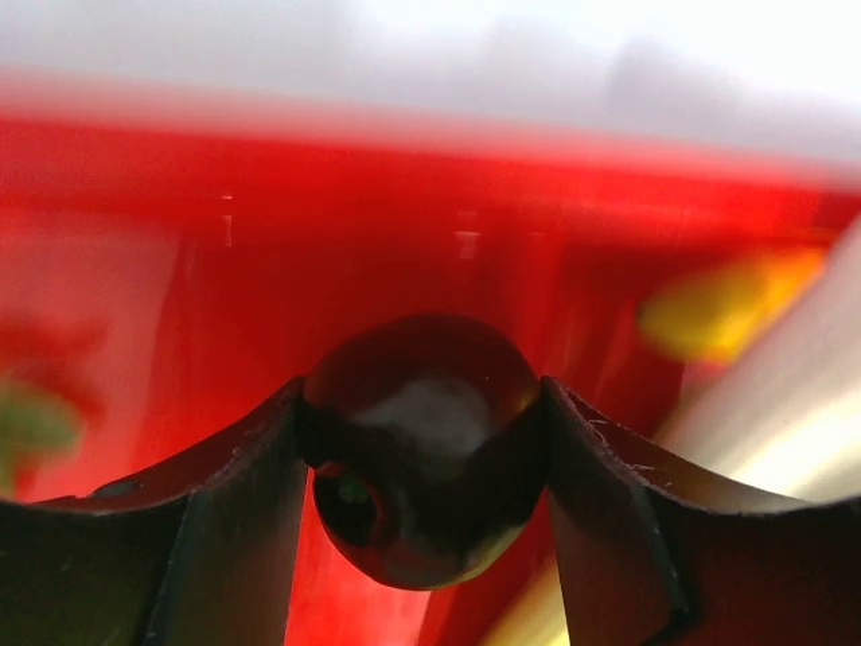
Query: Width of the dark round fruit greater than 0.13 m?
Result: no
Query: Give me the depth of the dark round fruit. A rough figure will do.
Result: It's roughly 0.11 m from the lens.
